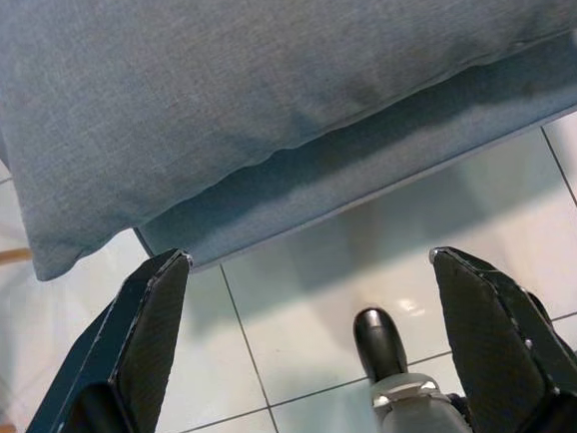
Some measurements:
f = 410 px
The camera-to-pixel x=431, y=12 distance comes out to 23cm.
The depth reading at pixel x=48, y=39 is 25cm.
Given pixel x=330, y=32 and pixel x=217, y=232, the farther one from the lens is pixel x=217, y=232.
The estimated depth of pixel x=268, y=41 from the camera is 24cm.
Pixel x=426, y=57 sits 25cm from the camera.
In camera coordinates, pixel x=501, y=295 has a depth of 8cm.
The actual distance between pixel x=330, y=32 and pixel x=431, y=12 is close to 6cm.
